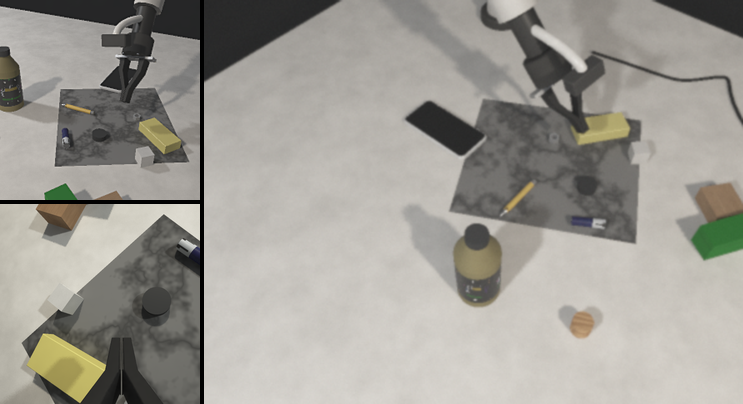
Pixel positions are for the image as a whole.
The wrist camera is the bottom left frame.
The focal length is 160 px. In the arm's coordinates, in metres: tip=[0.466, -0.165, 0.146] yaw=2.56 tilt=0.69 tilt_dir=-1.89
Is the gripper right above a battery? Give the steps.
Battery: at (198, 255)
Where the gripper would land if it went straight down: (135, 346)
Offset right in the image ≈ 0.073 m
Offset up in the image ≈ 0.095 m
Image right, in the arm's axes = (cos(yaw), sin(yaw)) = (cos(2.56), sin(2.56)) = (-0.836, 0.549)
Image up, in the arm's axes = (-sin(yaw), cos(yaw)) = (-0.549, -0.836)
Move = offset right * image right + offset up * image up = 0.073 * (-0.836, 0.549) + 0.095 * (-0.549, -0.836) = (-0.113, -0.039) m
New position = tip + move = (0.466, -0.165) + (-0.113, -0.039) = (0.353, -0.204) m
Length of the move = sqrt((-0.113)^2 + (-0.039)^2) = 0.120 m
Lined up (within 0.02 m)? 0.120 >= 0.02, so no
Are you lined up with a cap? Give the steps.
Cap: at (156, 301)
Where the gripper would land if it went straight down: (135, 346)
Offset right in the image ≈ 0.026 m
Offset up in the image ≈ 0.047 m
Image right, in the arm's axes = (cos(yaw), sin(yaw)) = (cos(2.56), sin(2.56)) = (-0.836, 0.549)
Image up, in the arm's axes = (-sin(yaw), cos(yaw)) = (-0.549, -0.836)
Move = offset right * image right + offset up * image up = 0.026 * (-0.836, 0.549) + 0.047 * (-0.549, -0.836) = (-0.048, -0.025) m
New position = tip + move = (0.466, -0.165) + (-0.048, -0.025) = (0.418, -0.190) m
Length of the move = sqrt((-0.048)^2 + (-0.025)^2) = 0.054 m
Lined up (within 0.02 m)? 0.054 >= 0.02, so no
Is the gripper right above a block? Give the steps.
Block: at (65, 366)
Where the gripper would land if it went straight down: (135, 346)
Offset right in the image ≈ -0.074 m
Offset up in the image ≈ -0.021 m
Image right, in the arm's axes = (cos(yaw), sin(yaw)) = (cos(2.56), sin(2.56)) = (-0.836, 0.549)
Image up, in the arm's axes = (-sin(yaw), cos(yaw)) = (-0.549, -0.836)
Move = offset right * image right + offset up * image up = -0.074 * (-0.836, 0.549) + (-0.021) * (-0.549, -0.836) = (0.073, -0.023) m
New position = tip + move = (0.466, -0.165) + (0.073, -0.023) = (0.539, -0.188) m
Length of the move = sqrt(0.073^2 + (-0.023)^2) = 0.077 m
Lined up (within 0.02 m)? 0.077 >= 0.02, so no
